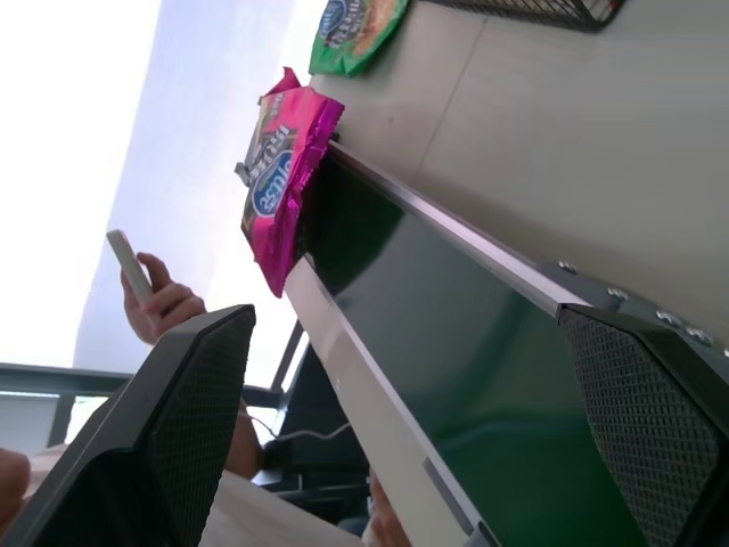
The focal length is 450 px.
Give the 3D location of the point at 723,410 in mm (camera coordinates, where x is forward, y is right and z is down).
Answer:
(61, 50, 18)

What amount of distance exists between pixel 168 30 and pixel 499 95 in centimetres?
73.7

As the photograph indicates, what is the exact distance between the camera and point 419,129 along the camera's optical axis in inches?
15.75

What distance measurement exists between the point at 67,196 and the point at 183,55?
1.186 feet

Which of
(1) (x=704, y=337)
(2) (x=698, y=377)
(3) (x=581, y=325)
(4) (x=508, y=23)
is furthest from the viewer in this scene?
(4) (x=508, y=23)

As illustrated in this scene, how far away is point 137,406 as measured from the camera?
0.207 feet

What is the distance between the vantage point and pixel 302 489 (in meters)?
0.834

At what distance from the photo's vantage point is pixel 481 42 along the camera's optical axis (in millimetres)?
349

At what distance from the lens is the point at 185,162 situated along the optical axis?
0.916m

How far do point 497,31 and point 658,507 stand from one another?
35.0 cm

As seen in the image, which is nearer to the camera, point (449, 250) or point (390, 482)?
point (449, 250)

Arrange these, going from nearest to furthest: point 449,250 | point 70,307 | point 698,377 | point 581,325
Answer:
point 698,377 → point 581,325 → point 449,250 → point 70,307

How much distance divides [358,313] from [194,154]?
0.768m

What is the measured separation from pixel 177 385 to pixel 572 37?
11.91 inches

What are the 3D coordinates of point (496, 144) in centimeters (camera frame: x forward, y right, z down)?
(31.0, 9.2, -9.3)

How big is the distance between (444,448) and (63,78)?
93.7cm

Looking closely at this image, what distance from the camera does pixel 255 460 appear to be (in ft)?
2.562

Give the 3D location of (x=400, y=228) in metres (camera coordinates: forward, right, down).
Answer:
(0.260, 0.021, -0.029)

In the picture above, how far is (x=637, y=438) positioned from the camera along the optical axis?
7.5cm

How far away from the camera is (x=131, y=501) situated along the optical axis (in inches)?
2.37

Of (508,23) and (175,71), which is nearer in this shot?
(508,23)

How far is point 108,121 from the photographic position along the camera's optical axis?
0.842 metres

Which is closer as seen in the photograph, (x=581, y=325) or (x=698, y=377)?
(x=698, y=377)
